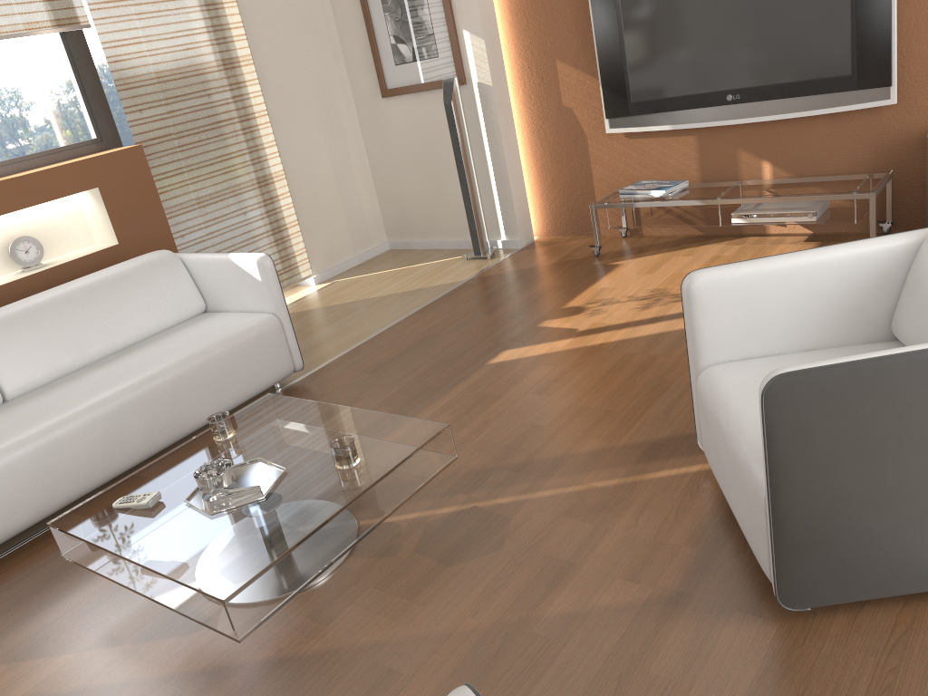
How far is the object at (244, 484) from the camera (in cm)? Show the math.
Opposite edges: (185, 502), (285, 468)
Actual size ~ 31.8 cm
Size in the image = sqrt((285 - 185)**2 + (502 - 468)**2) = 106 px
Focal length ~ 800 px
Distance = focal length * actual size / size in the image = 800 * 31.8 / 106 = 240.0 cm
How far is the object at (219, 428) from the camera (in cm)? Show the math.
Opposite edges: (217, 412), (226, 440)
Actual size ~ 10.2 cm
Size in the image = sqrt((226 - 217)**2 + (440 - 412)**2) = 29 px
Distance = focal length * actual size / size in the image = 800 * 10.2 / 29 = 281.4 cm
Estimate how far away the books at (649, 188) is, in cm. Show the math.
Opposite edges: (619, 189), (687, 188)
Actual size ~ 39.7 cm
Size in the image = sqrt((687 - 619)**2 + (189 - 188)**2) = 68 px
Distance = focal length * actual size / size in the image = 800 * 39.7 / 68 = 467.1 cm
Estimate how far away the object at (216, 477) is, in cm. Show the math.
Opposite edges: (193, 477), (232, 468)
Actual size ~ 12.1 cm
Size in the image = sqrt((232 - 193)**2 + (477 - 468)**2) = 40 px
Distance = focal length * actual size / size in the image = 800 * 12.1 / 40 = 242.0 cm
